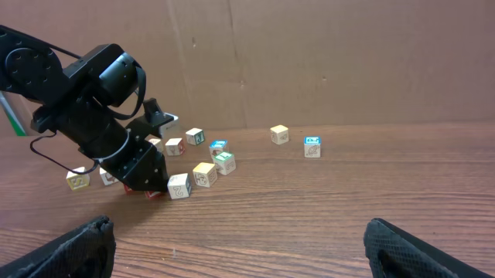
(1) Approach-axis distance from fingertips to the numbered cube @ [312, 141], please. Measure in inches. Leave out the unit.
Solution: 14
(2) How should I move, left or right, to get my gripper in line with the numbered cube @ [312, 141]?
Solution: right
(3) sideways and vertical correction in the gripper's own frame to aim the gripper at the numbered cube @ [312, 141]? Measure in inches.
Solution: right: 5, down: 5
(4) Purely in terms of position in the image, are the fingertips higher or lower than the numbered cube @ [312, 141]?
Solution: lower
